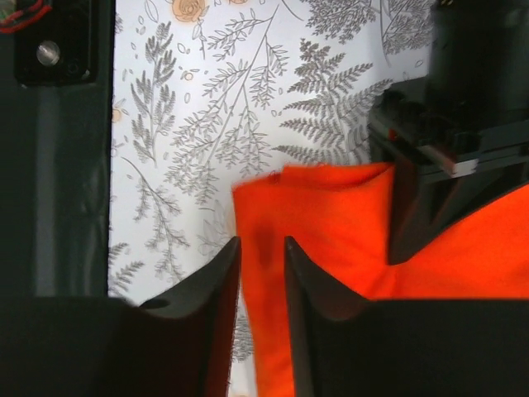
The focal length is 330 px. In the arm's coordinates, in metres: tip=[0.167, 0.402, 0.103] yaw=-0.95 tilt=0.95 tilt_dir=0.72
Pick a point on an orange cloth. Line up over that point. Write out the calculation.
Orange cloth: pixel (483, 240)
Going straight down, the gripper lands at: (280, 237)
Error right in the picture: about 0.133 m
Error up in the picture: about -0.002 m
Picture right, in the arm's axes = (cos(yaw), sin(yaw)) = (cos(-0.95), sin(-0.95)) = (0.582, -0.813)
Picture up, in the arm's axes = (-sin(yaw), cos(yaw)) = (0.813, 0.582)
Move = error right * picture right + error up * picture up = 0.133 * (0.582, -0.813) + (-0.002) * (0.813, 0.582) = (0.076, -0.109) m
Target = tip + move = (0.167, 0.402) + (0.076, -0.109) = (0.243, 0.293) m
Length of the move = sqrt(0.076^2 + (-0.109)^2) = 0.133 m
Lined up to begin with (within 0.02 m)? 0.133 >= 0.02, so no
